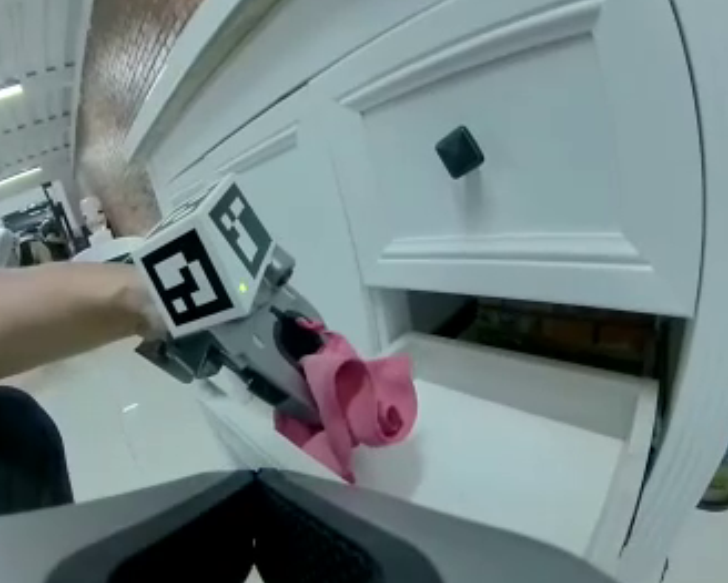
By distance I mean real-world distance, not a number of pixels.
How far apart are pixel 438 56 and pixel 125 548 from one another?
1.007 ft

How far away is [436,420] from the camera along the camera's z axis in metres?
0.35

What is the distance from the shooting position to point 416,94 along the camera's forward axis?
0.26 metres

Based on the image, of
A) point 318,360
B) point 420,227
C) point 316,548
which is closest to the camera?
point 316,548

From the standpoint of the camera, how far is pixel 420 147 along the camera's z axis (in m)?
0.28

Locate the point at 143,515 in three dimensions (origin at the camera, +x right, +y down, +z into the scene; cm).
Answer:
(-4.9, 5.4, 5.8)

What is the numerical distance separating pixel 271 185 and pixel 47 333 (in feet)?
1.06

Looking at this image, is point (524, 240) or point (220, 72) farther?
point (220, 72)

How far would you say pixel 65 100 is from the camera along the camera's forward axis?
10.138 feet

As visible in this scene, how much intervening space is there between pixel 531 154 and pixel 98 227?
4.89 meters

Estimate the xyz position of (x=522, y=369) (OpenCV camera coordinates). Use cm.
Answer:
(15.1, 7.0, 31.8)

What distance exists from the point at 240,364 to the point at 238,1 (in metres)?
0.35

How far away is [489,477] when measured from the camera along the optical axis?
0.891ft

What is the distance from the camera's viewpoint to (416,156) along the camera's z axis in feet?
0.93

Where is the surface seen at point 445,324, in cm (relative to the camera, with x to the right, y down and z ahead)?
(11.9, 4.7, 50.7)

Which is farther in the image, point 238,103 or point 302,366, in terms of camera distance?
point 238,103

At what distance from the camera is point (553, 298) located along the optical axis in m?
0.25

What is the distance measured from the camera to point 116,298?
7.70 inches

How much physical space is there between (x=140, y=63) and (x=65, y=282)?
2.14 metres

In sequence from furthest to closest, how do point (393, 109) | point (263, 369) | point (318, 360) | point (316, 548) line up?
point (393, 109), point (318, 360), point (263, 369), point (316, 548)

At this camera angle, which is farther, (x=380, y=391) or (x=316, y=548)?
(x=380, y=391)

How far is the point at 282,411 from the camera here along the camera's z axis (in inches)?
9.46

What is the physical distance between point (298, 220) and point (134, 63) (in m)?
2.15
